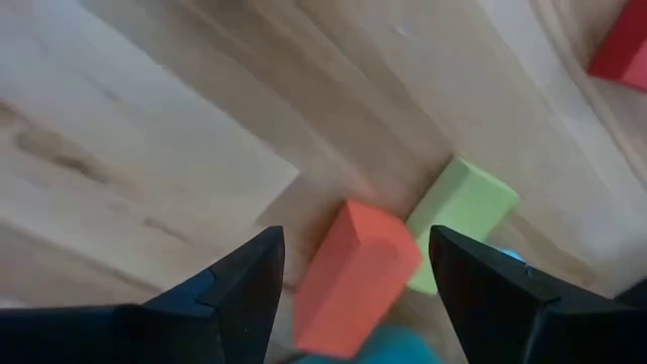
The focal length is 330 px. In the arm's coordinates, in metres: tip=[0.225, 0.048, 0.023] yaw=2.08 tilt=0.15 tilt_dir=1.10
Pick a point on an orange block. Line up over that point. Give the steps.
Orange block: pixel (353, 272)
Spot straight below the gripper: (348, 186)
Error right in the picture ≈ -0.001 m
Error up in the picture ≈ -0.021 m
Picture right, in the arm's axes = (cos(yaw), sin(yaw)) = (cos(2.08), sin(2.08)) = (-0.487, 0.873)
Picture up, in the arm's axes = (-sin(yaw), cos(yaw)) = (-0.873, -0.487)
Move = error right × picture right + error up × picture up = -0.001 × (-0.487, 0.873) + (-0.021) × (-0.873, -0.487) = (0.019, 0.009) m
New position = tip + move = (0.225, 0.048) + (0.019, 0.009) = (0.244, 0.057) m
Distance to move = √(0.019² + 0.009²) = 0.021 m
Lined up before the move (within 0.02 m)? 0.021 ≥ 0.02, so no
